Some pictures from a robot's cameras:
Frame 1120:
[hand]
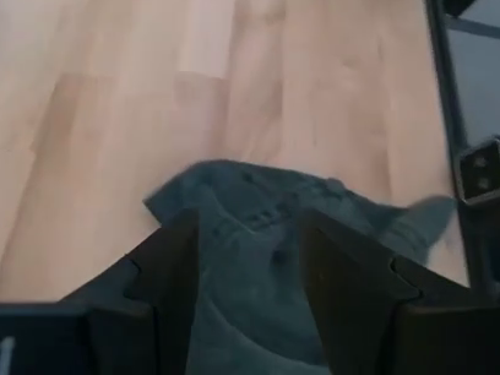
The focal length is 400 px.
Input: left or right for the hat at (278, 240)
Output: It's right for the hat at (278, 240).
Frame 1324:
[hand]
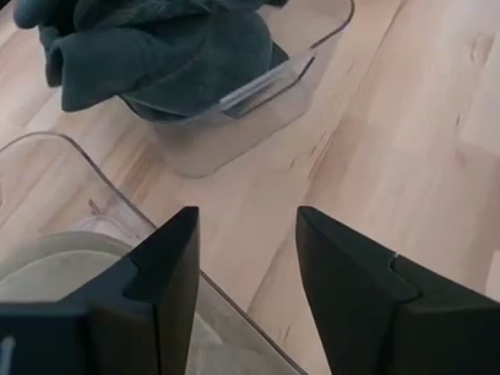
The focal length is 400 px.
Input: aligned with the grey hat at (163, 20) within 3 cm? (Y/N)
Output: N
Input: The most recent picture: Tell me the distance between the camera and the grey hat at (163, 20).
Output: Somewhere near 24.6 cm.
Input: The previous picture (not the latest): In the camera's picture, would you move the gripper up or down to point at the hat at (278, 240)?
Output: Down, as the camera sees it.
